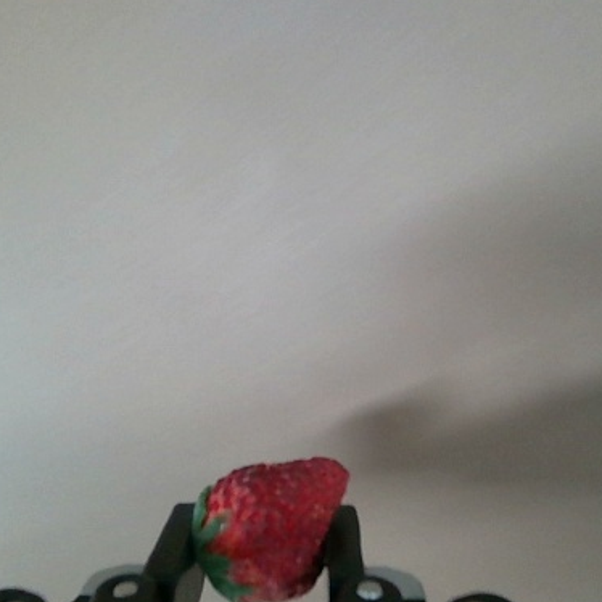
Looking at the strawberry at (263, 520), how wide is it? In mm, please.
Approx. 30 millimeters
